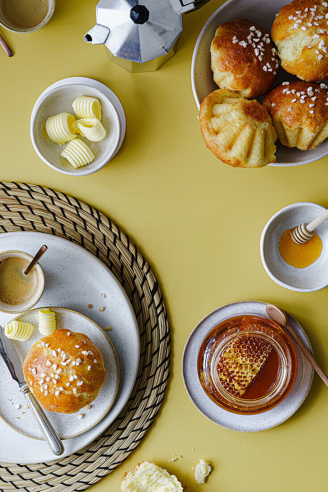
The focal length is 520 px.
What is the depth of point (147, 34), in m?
0.533
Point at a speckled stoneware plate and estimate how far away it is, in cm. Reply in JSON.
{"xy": [223, 413], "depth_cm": 62.8}
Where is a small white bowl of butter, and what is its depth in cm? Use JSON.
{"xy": [64, 103], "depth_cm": 59.5}
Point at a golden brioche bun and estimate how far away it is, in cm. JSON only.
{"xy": [64, 371], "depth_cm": 56.6}
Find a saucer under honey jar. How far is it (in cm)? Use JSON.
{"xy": [269, 389], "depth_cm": 59.9}
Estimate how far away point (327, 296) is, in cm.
63.6
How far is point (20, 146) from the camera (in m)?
0.622
